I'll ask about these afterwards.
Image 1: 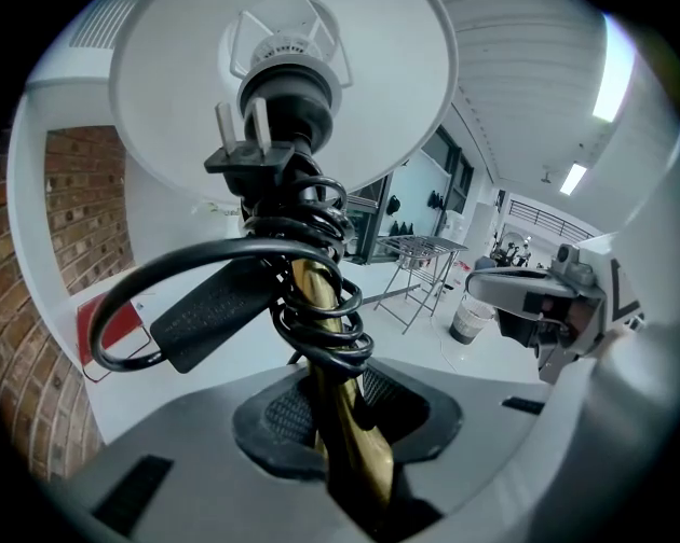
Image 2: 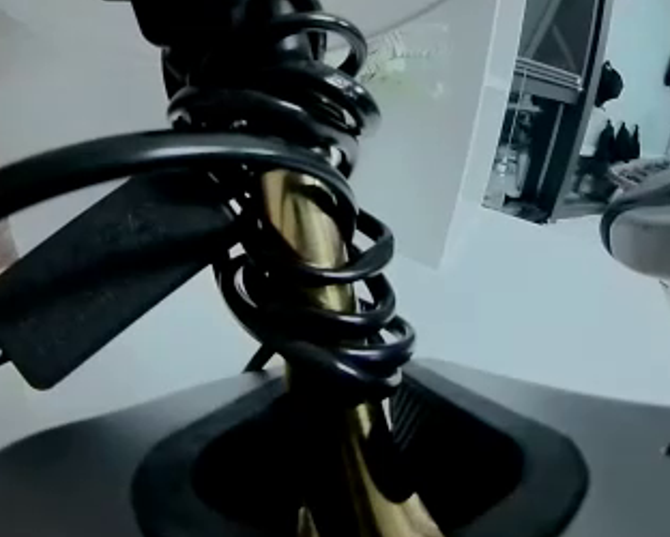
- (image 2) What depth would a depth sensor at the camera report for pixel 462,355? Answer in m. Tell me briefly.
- I'd estimate 0.31 metres.
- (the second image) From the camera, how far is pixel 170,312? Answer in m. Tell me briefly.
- It's about 0.30 metres away.
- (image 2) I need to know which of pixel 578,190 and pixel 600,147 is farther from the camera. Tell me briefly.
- Looks like pixel 578,190.
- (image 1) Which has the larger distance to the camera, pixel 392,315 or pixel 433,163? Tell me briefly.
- Pixel 433,163, it's more distant.
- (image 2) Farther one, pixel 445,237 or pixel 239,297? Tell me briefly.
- I think pixel 445,237.
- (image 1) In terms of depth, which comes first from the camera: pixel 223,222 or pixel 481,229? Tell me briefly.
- Going with pixel 223,222.
